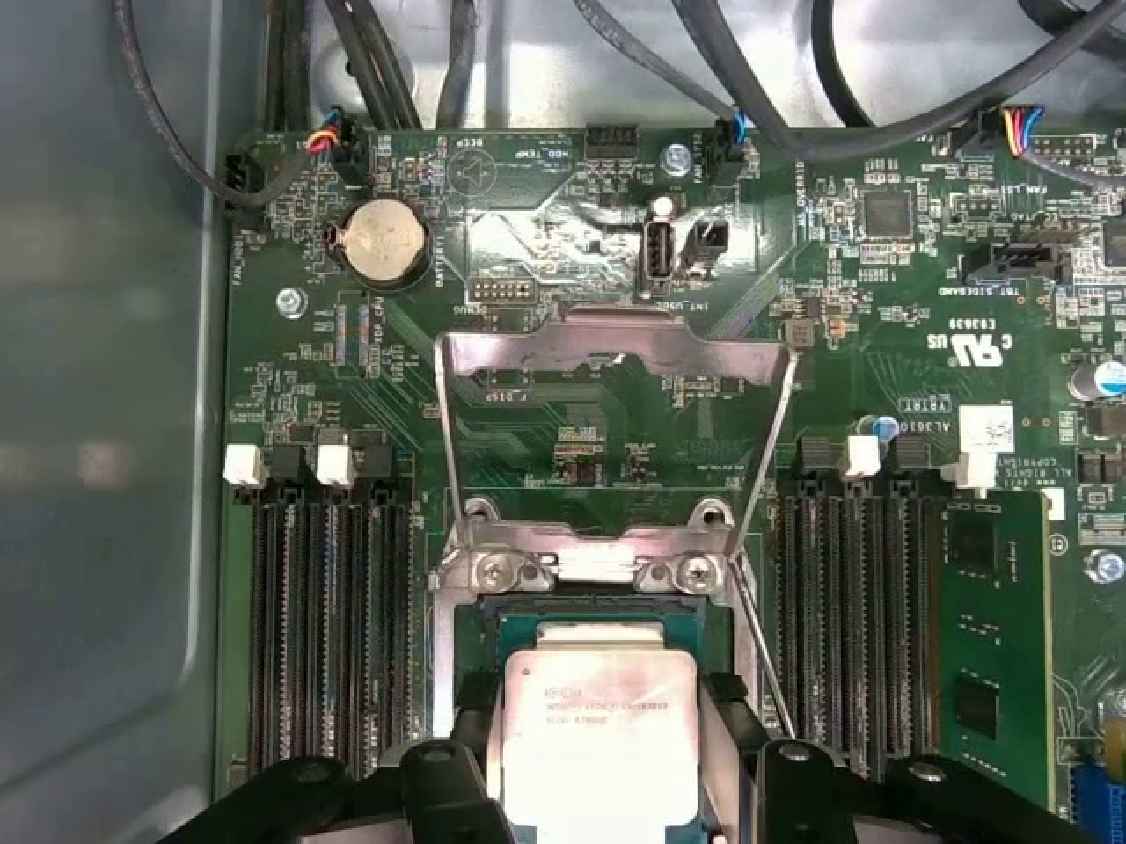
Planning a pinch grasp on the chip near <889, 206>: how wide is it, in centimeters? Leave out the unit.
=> 1.1
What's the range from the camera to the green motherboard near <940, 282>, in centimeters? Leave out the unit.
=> 16.8
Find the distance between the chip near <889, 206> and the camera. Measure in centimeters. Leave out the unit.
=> 17.0
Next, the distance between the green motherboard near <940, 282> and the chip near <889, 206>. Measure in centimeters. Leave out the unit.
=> 2.2
